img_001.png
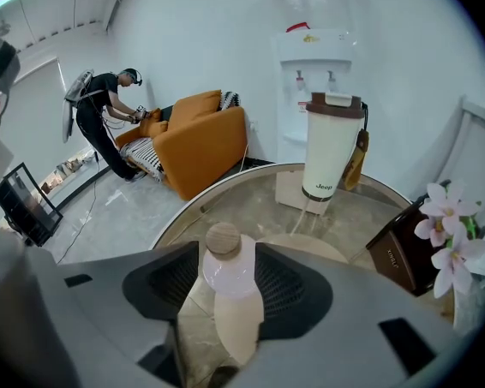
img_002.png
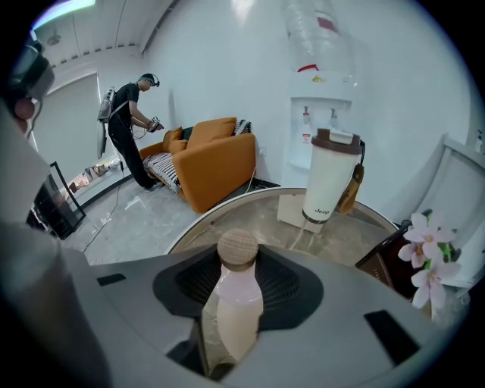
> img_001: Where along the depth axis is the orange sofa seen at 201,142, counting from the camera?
About 63.0 centimeters
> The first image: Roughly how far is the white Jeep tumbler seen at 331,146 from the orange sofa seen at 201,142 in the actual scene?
About 62.0 centimeters
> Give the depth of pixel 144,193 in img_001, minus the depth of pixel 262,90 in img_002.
41.3 centimeters
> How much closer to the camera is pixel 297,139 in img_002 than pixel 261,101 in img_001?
25.5 centimeters
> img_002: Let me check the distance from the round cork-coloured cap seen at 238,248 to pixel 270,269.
About 3.1 centimeters
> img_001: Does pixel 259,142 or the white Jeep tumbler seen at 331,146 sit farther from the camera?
Pixel 259,142
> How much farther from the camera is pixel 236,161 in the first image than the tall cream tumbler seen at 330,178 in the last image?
80.4 centimeters
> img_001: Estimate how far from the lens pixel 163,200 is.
About 98.2 centimeters
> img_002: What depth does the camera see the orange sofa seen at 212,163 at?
About 66.5 centimeters
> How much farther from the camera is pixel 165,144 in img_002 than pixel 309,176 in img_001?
128.9 centimeters
